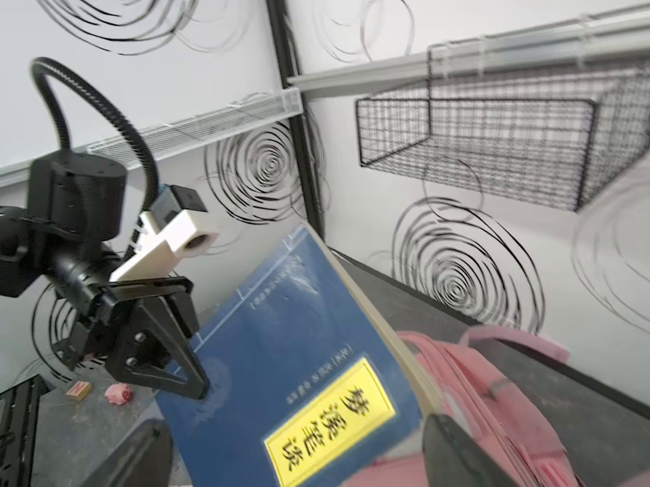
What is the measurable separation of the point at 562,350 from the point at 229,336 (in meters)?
0.553

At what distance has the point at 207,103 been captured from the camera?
75.9 centimetres

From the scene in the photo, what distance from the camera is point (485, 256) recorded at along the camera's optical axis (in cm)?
63.4

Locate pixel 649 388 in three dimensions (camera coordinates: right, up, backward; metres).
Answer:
(0.421, -0.177, -0.496)

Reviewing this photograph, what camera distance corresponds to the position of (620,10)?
0.360 m

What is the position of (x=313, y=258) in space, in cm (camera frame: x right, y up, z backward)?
(-0.9, -0.9, -21.7)

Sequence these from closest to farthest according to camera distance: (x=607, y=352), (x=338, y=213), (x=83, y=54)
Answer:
(x=607, y=352)
(x=83, y=54)
(x=338, y=213)

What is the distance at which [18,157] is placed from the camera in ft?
1.901

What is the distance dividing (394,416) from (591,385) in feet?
1.637

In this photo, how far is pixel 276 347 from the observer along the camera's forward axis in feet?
0.728

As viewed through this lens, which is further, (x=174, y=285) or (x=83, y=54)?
(x=83, y=54)

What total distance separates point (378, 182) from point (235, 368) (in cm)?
61.6

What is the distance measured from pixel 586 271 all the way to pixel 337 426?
477mm

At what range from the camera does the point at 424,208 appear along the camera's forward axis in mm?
706

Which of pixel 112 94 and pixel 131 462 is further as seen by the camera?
pixel 112 94

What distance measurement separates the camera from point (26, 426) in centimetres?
57.2

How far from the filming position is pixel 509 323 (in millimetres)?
636

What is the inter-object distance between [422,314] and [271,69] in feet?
2.086

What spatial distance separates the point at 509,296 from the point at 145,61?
80.6 centimetres

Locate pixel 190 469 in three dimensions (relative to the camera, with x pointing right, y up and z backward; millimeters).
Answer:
(-100, -155, -249)

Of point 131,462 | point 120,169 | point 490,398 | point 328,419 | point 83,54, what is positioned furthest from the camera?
point 83,54

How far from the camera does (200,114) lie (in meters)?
0.720

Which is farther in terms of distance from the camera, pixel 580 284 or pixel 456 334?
pixel 456 334
